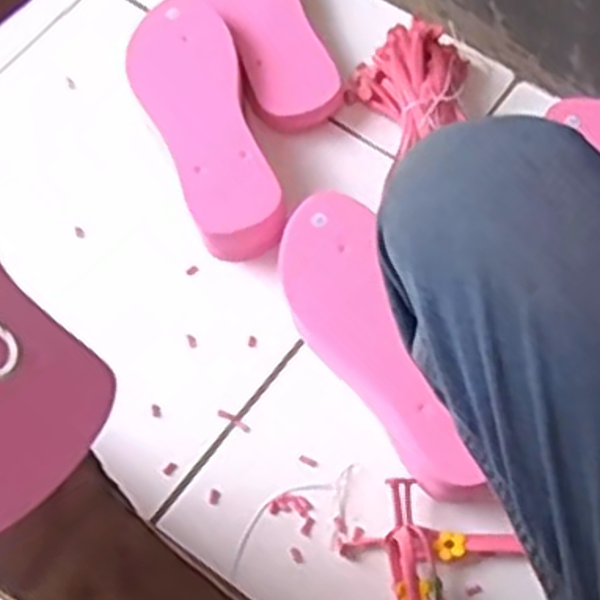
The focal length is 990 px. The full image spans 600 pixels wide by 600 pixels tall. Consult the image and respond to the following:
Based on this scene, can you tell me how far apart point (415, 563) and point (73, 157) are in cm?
44.6

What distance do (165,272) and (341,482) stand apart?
9.01 inches

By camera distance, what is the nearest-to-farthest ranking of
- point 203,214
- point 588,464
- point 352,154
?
point 588,464, point 203,214, point 352,154

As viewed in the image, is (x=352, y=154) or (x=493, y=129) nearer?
(x=493, y=129)

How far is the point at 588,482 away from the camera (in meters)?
0.402

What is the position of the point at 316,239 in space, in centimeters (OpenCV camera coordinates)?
(1.2, -4.5, 74.3)

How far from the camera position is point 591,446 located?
399 millimetres

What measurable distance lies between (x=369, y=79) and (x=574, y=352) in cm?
51.4

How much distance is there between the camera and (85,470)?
0.477 metres

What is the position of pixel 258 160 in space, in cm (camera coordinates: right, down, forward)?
(-3.3, -11.1, 78.9)

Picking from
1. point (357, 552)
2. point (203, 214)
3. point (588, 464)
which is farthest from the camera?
point (203, 214)

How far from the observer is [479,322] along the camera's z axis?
41.0cm

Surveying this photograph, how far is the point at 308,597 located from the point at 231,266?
0.268m

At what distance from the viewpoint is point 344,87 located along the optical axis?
86.2cm

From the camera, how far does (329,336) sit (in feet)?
2.427

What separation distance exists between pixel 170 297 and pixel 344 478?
206 millimetres

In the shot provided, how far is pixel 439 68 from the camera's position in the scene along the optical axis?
83.0cm

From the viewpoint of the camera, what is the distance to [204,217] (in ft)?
2.551

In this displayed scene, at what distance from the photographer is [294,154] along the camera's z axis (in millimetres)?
862

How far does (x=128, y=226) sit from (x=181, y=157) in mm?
80

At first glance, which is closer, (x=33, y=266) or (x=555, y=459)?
(x=555, y=459)

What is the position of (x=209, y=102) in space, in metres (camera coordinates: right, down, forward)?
(-0.074, -0.162, 0.812)

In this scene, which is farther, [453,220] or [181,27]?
[181,27]
